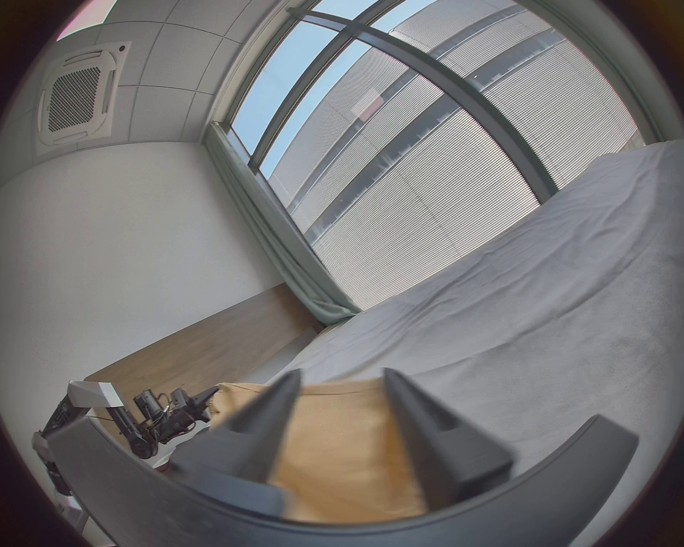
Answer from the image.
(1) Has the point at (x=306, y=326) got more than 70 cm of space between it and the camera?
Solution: Yes
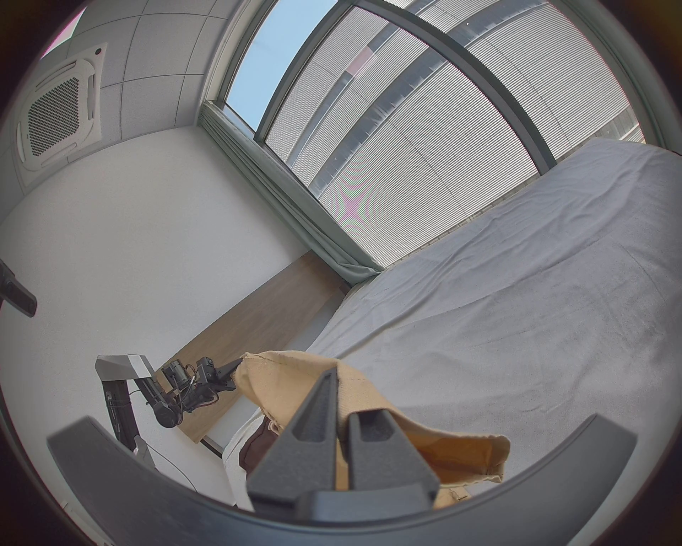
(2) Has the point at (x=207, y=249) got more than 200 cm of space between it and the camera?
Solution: No
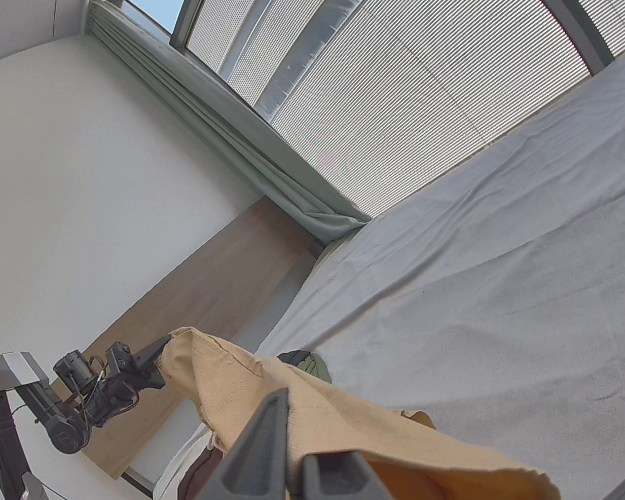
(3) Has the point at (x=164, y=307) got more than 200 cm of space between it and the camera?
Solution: No
